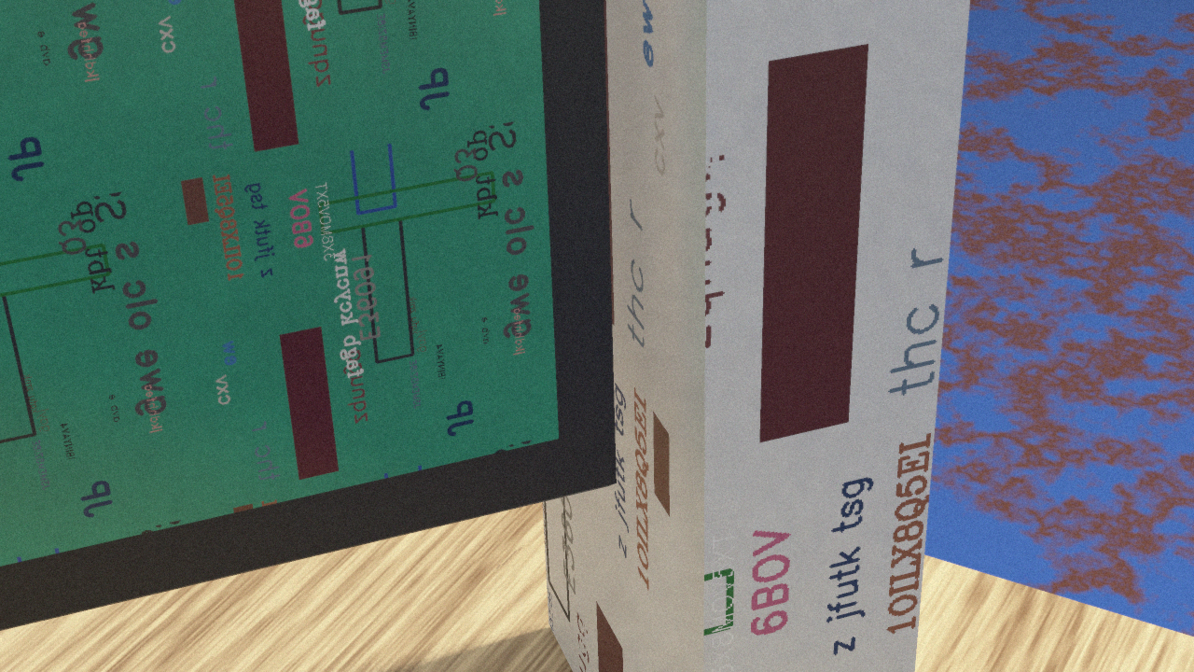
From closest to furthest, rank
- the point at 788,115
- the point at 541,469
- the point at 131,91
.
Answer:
the point at 131,91 < the point at 788,115 < the point at 541,469

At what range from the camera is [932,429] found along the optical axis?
28.9 centimetres

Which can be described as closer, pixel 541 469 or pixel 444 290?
pixel 444 290

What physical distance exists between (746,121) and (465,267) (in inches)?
1.70

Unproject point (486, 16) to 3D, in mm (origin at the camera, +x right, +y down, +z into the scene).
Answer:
(-14, -41, 242)

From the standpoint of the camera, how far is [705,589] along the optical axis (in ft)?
0.950

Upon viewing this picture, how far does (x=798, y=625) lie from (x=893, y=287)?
6.1 cm

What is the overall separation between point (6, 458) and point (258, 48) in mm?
65

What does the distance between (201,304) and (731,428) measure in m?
0.078

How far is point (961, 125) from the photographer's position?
103.95 inches

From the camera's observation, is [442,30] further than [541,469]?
No

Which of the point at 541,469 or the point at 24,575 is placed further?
the point at 541,469

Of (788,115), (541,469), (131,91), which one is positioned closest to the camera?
(131,91)

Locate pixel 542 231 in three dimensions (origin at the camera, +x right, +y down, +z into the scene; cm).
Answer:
(-0.8, -1.4, 26.1)

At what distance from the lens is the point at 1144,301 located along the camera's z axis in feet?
7.317

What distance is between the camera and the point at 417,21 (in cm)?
23.9

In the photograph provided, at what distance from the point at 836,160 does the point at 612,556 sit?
10.6cm

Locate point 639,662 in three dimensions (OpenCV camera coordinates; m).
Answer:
(0.007, 0.058, 0.334)

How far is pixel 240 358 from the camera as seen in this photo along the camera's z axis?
254 millimetres

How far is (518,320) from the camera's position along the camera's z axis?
0.267 m

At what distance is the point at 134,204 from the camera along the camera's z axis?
23.8 cm

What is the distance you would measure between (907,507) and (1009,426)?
5.809ft

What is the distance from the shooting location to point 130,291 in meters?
0.244
